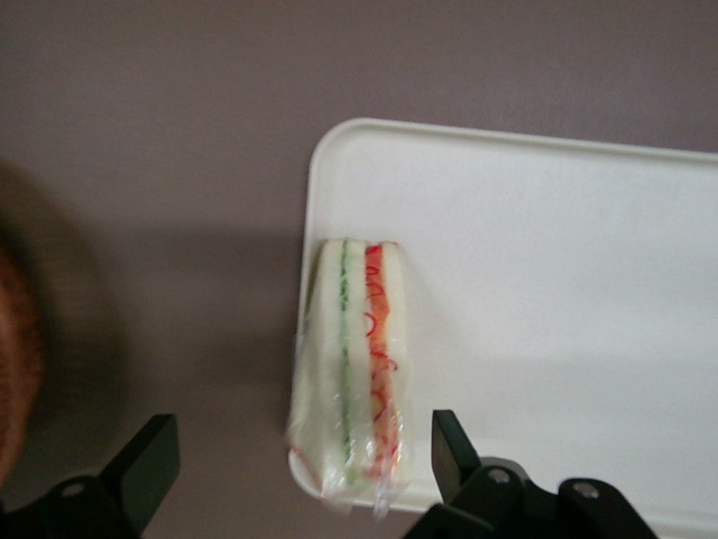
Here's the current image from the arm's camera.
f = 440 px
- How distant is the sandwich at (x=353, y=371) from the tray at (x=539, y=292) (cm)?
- approx. 14.5 cm
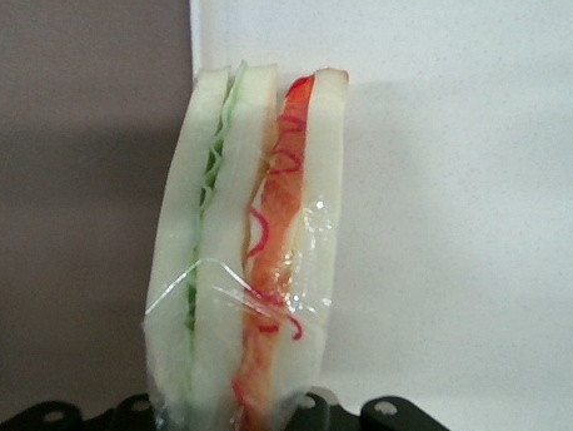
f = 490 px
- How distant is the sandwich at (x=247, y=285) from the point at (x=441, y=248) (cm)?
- approx. 11.0 cm
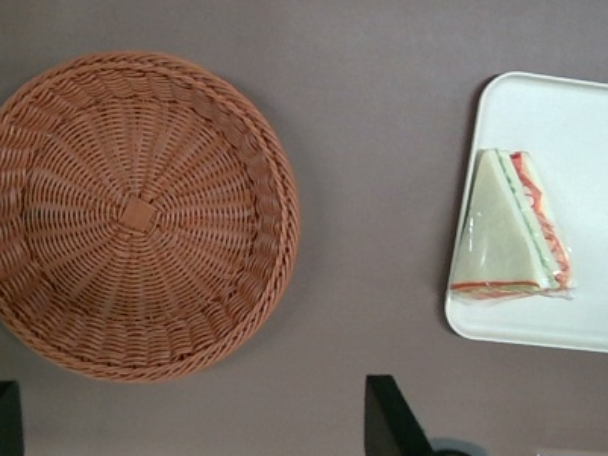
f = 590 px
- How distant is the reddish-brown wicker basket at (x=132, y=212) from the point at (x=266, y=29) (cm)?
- approx. 21.1 cm
